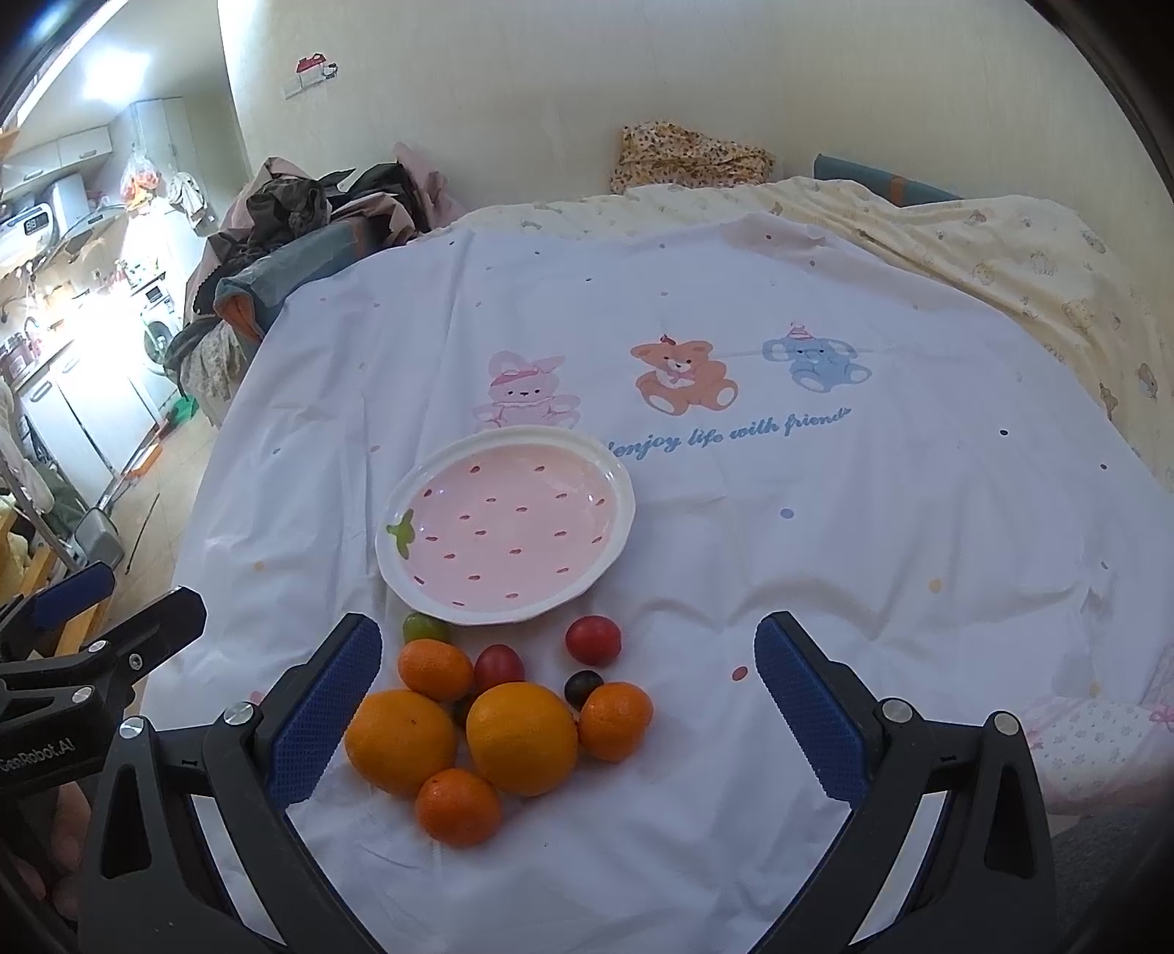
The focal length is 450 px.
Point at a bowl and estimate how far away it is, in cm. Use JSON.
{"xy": [620, 506], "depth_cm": 32.9}
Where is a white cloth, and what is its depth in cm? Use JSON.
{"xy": [807, 558], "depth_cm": 28.1}
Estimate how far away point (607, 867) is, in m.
0.158
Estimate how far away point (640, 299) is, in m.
0.592
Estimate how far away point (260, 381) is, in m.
0.468
